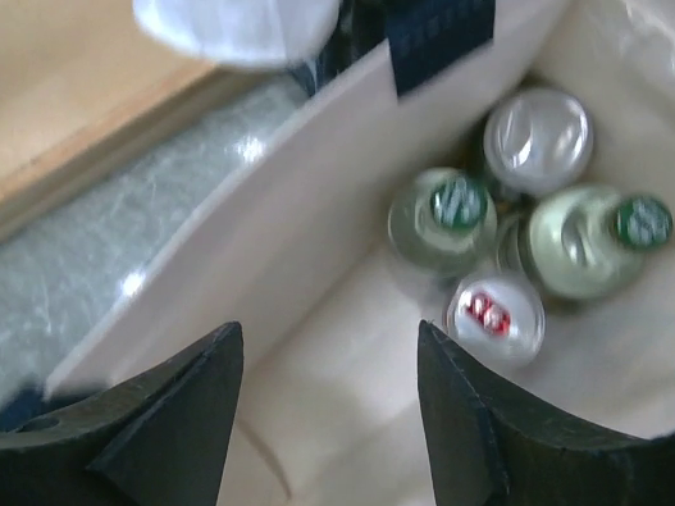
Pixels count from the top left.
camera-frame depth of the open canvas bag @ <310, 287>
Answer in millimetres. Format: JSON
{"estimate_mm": 343}
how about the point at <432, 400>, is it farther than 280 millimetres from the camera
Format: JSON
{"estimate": false}
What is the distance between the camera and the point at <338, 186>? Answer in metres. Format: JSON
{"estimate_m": 0.228}
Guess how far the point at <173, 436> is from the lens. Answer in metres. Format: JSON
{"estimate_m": 0.092}
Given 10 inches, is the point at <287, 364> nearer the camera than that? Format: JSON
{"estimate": false}
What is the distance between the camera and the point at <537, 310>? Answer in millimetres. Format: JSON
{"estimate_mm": 263}
